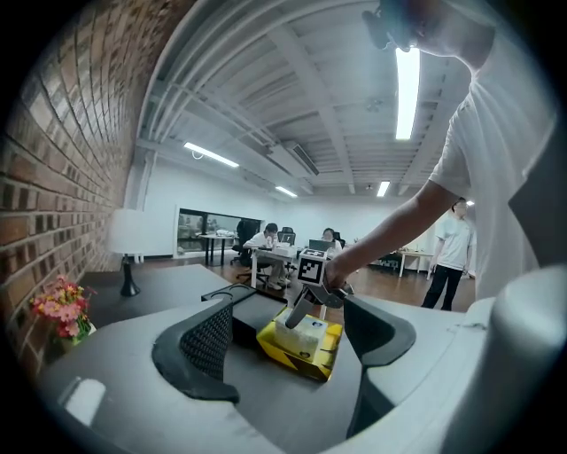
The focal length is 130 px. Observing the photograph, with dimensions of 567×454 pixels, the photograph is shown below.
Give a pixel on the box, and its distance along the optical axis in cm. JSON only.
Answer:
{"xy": [306, 351], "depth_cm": 27.5}

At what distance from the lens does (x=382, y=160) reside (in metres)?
2.457

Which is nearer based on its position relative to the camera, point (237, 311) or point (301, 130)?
point (237, 311)

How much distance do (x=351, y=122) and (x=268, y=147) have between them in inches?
61.88

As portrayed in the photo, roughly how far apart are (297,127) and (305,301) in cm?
264.8

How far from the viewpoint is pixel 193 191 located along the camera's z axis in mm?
3081

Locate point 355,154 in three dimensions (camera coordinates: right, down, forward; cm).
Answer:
(153.5, -162.4, 253.2)

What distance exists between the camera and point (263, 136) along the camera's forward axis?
6.737ft

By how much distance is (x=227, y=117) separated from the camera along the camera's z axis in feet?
5.329

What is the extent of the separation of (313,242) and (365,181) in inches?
126.37

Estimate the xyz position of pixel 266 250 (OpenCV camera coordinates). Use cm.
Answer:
(-26.8, 30.2, 179.9)

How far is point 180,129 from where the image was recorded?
1.929m

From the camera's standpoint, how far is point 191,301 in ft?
1.521

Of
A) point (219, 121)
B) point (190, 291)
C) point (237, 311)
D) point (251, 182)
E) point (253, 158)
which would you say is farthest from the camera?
point (251, 182)

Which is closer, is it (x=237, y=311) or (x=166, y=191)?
(x=237, y=311)

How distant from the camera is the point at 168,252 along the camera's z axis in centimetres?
268.4

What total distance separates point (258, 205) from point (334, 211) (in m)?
2.807

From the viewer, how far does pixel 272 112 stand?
1743mm
